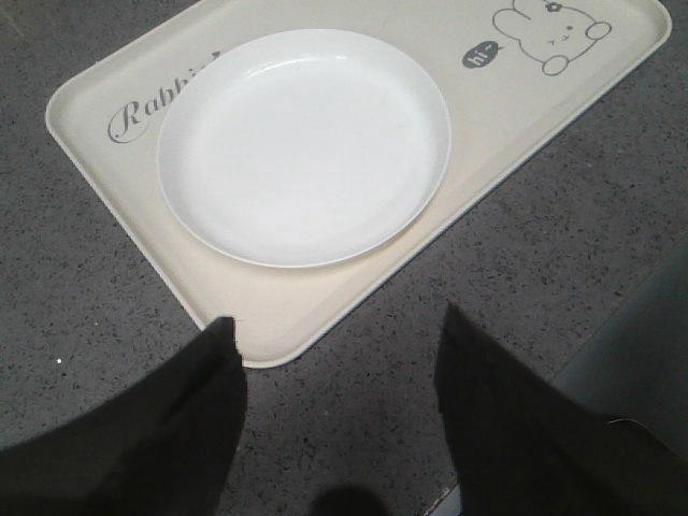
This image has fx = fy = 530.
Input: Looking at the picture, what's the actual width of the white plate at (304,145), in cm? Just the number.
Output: 18
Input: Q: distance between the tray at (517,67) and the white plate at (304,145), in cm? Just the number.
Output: 16
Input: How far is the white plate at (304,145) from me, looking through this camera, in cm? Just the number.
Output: 35
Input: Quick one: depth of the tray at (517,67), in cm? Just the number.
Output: 37
